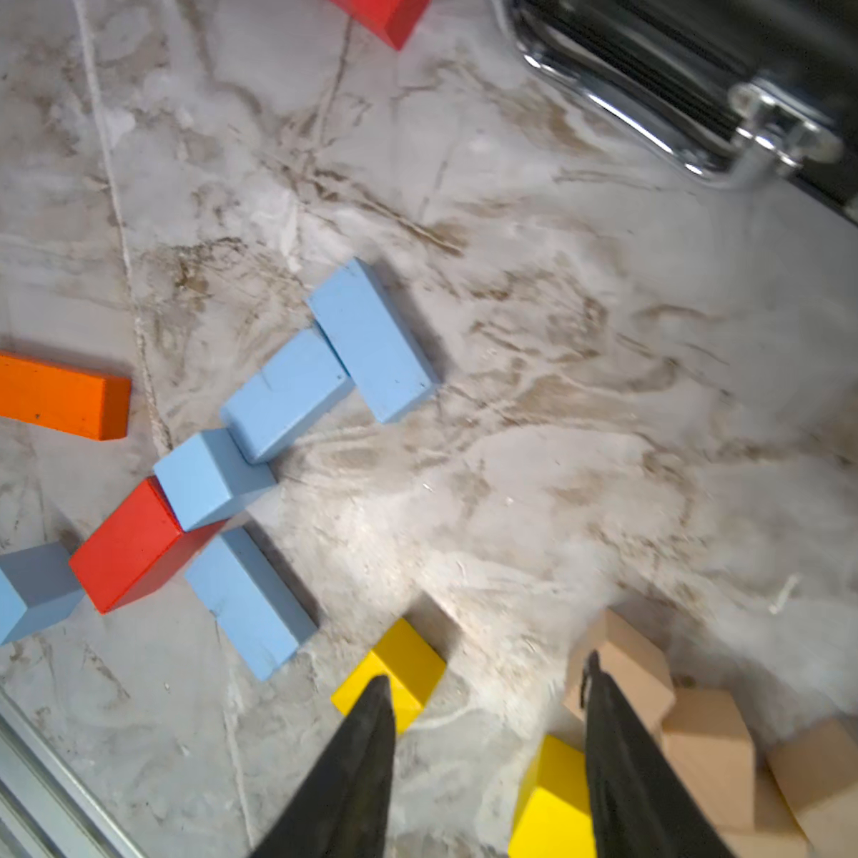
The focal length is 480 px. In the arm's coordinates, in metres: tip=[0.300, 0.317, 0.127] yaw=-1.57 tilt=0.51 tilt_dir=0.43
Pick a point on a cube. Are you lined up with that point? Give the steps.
Cube: at (22, 594)
Spot straight below the gripper: (553, 556)
Gap right in the image ≈ -0.246 m
Gap up in the image ≈ -0.025 m
Image right, in the arm's axes = (cos(yaw), sin(yaw)) = (cos(-1.57), sin(-1.57)) = (0.001, -1.000)
Image up, in the arm's axes = (-sin(yaw), cos(yaw)) = (1.000, 0.001)
Move = gap right · image right + gap up · image up = -0.246 · (0.001, -1.000) + (-0.025) · (1.000, 0.001) = (-0.025, 0.246) m
Target = tip + move = (0.300, 0.317) + (-0.025, 0.246) = (0.275, 0.563) m
Distance to move = √((-0.025)² + 0.246²) = 0.247 m
Lined up (within 0.02 m)? 0.247 ≥ 0.02, so no
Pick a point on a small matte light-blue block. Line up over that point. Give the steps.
Small matte light-blue block: at (375, 344)
Spot straight below the gripper: (553, 556)
Gap right in the image ≈ -0.072 m
Gap up in the image ≈ 0.082 m
Image right, in the arm's axes = (cos(yaw), sin(yaw)) = (cos(-1.57), sin(-1.57)) = (0.001, -1.000)
Image up, in the arm's axes = (-sin(yaw), cos(yaw)) = (1.000, 0.001)
Move = gap right · image right + gap up · image up = -0.072 · (0.001, -1.000) + 0.082 · (1.000, 0.001) = (0.082, 0.072) m
Target = tip + move = (0.300, 0.317) + (0.082, 0.072) = (0.382, 0.389) m
Distance to move = √(0.082² + 0.072²) = 0.109 m
Lined up before the move (within 0.02 m)? 0.109 ≥ 0.02, so no
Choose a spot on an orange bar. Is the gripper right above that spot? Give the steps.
Orange bar: at (51, 395)
Spot straight below the gripper: (553, 556)
Gap right in the image ≈ -0.243 m
Gap up in the image ≈ 0.064 m
Image right, in the arm's axes = (cos(yaw), sin(yaw)) = (cos(-1.57), sin(-1.57)) = (0.001, -1.000)
Image up, in the arm's axes = (-sin(yaw), cos(yaw)) = (1.000, 0.001)
Move = gap right · image right + gap up · image up = -0.243 · (0.001, -1.000) + 0.064 · (1.000, 0.001) = (0.064, 0.243) m
Target = tip + move = (0.300, 0.317) + (0.064, 0.243) = (0.364, 0.560) m
Distance to move = √(0.064² + 0.243²) = 0.251 m
Lined up (within 0.02 m)? 0.251 ≥ 0.02, so no
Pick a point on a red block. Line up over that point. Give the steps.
Red block: at (136, 549)
Spot straight below the gripper: (553, 556)
Gap right in the image ≈ -0.178 m
Gap up in the image ≈ -0.001 m
Image right, in the arm's axes = (cos(yaw), sin(yaw)) = (cos(-1.57), sin(-1.57)) = (0.001, -1.000)
Image up, in the arm's axes = (-sin(yaw), cos(yaw)) = (1.000, 0.001)
Move = gap right · image right + gap up · image up = -0.178 · (0.001, -1.000) + (-0.001) · (1.000, 0.001) = (-0.001, 0.178) m
Target = tip + move = (0.300, 0.317) + (-0.001, 0.178) = (0.299, 0.495) m
Distance to move = √((-0.001)² + 0.178²) = 0.178 m
Lined up before the move (within 0.02 m)? 0.178 ≥ 0.02, so no
